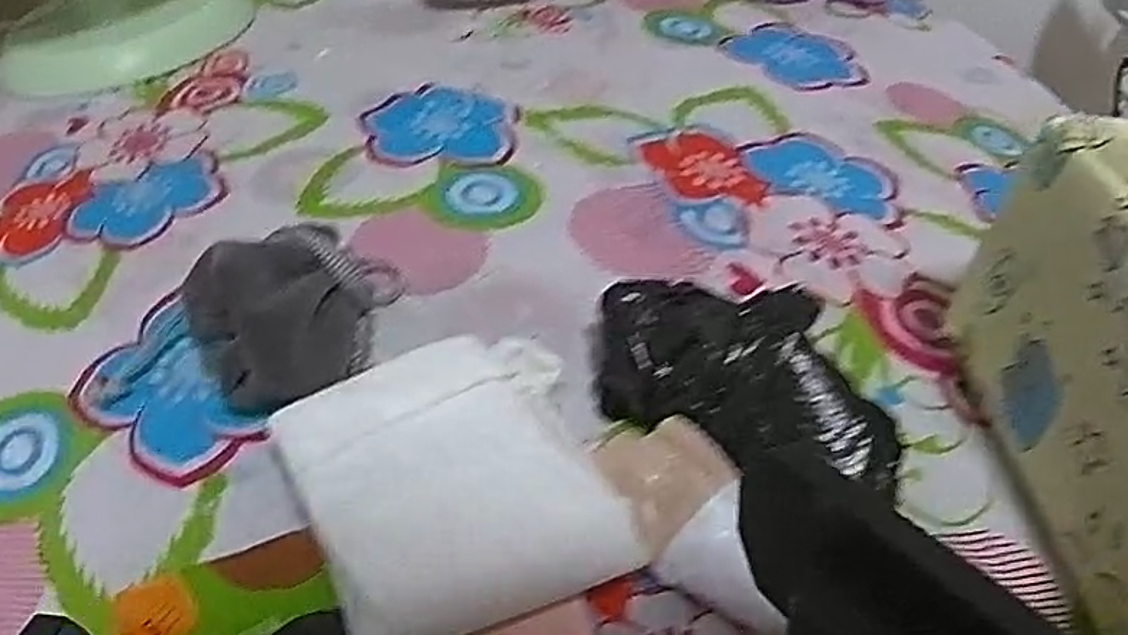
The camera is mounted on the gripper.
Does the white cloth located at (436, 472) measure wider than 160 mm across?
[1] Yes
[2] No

2

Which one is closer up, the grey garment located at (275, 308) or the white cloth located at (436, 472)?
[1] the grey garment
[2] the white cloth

2

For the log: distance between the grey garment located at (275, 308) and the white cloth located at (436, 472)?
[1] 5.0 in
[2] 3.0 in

2

